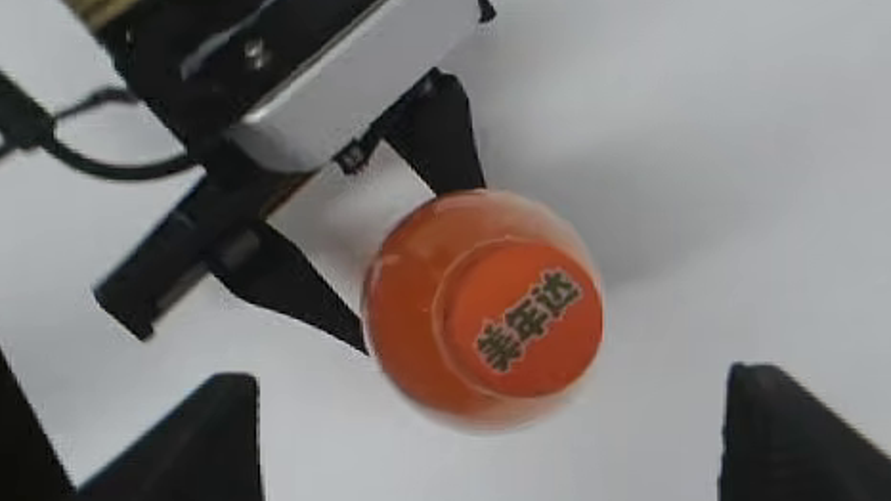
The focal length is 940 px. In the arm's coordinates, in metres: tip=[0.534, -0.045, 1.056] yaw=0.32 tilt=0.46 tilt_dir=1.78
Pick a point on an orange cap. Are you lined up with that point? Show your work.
Orange cap: pixel (519, 327)
Where the gripper would land: (479, 394)
Error right in the picture ~ 0.007 m
Error up in the picture ~ 0.012 m
Picture right, in the arm's axes = (cos(yaw), sin(yaw)) = (cos(0.32), sin(0.32)) = (0.949, 0.315)
Picture up, in the arm's axes = (-sin(yaw), cos(yaw)) = (-0.315, 0.949)
Move = error right * picture right + error up * picture up = 0.007 * (0.949, 0.315) + 0.012 * (-0.315, 0.949) = (0.003, 0.014) m
Target = tip + move = (0.534, -0.045) + (0.003, 0.014) = (0.537, -0.031) m
Length of the move = sqrt(0.003**2 + 0.014**2) = 0.014 m
Lined up (within 0.02 m)? 0.014 < 0.02, so yes
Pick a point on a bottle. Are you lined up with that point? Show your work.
Bottle: pixel (480, 285)
Where the gripper would land: (479, 394)
Error right in the picture ~ 0.000 m
Error up in the picture ~ 0.020 m
Picture right, in the arm's axes = (cos(yaw), sin(yaw)) = (cos(0.32), sin(0.32)) = (0.949, 0.315)
Picture up, in the arm's axes = (-sin(yaw), cos(yaw)) = (-0.315, 0.949)
Move = error right * picture right + error up * picture up = 0.000 * (0.949, 0.315) + 0.020 * (-0.315, 0.949) = (-0.006, 0.019) m
Target = tip + move = (0.534, -0.045) + (-0.006, 0.019) = (0.528, -0.026) m
Length of the move = sqrt((-0.006)**2 + 0.019**2) = 0.01992 m
Lined up (within 0.02 m)? 0.01992 < 0.02, so yes
